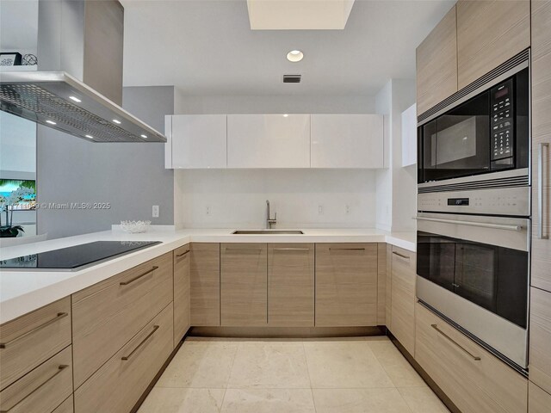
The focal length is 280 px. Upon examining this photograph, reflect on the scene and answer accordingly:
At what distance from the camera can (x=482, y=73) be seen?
1300mm

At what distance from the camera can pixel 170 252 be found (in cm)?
201

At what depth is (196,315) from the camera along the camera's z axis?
241 cm

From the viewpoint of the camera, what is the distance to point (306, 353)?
87.1 inches

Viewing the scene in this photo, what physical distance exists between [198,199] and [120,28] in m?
1.66

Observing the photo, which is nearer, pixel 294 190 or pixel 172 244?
pixel 172 244

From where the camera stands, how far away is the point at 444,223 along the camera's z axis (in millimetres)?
1567

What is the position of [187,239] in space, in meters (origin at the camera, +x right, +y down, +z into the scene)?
(-0.73, 0.28, 2.33)

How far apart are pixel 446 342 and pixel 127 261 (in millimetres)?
1745

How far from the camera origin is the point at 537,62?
1.01 metres

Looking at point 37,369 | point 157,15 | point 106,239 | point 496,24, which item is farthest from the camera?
point 106,239

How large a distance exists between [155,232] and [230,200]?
82 cm

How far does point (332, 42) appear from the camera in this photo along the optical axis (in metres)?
2.02

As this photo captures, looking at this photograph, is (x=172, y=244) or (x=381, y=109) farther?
(x=381, y=109)

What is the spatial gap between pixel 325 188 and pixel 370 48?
1.37m

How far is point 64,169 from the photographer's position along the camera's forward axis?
279cm

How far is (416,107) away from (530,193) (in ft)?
3.76

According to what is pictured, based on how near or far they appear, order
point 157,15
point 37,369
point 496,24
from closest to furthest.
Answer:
point 37,369
point 496,24
point 157,15

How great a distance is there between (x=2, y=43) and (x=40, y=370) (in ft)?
7.56

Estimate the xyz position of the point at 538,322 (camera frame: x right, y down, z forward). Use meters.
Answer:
(0.94, 0.42, 1.01)

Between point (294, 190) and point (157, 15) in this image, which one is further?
point (294, 190)

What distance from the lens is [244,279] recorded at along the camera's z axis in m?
2.40

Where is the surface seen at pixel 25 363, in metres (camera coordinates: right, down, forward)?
(-0.75, 0.47, 0.84)
